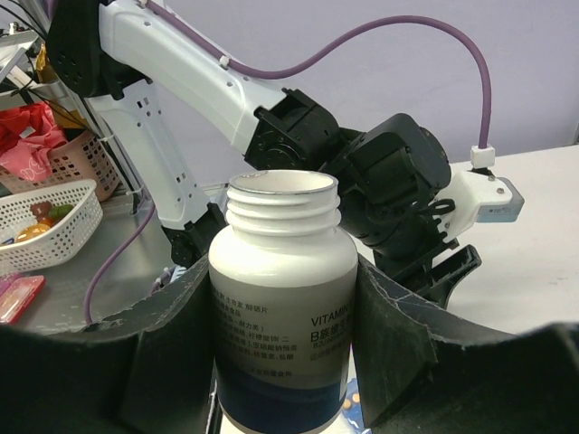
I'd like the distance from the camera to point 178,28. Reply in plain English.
Depth: 31.8 centimetres.
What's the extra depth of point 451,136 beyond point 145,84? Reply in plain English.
About 36.4 centimetres.
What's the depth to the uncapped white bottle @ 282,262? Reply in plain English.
Roughly 9.8 centimetres.
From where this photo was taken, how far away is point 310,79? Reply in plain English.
That's 70.5 centimetres.
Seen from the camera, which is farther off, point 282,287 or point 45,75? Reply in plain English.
I'd go with point 45,75.
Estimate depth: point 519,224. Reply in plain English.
Close to 56.8 centimetres.
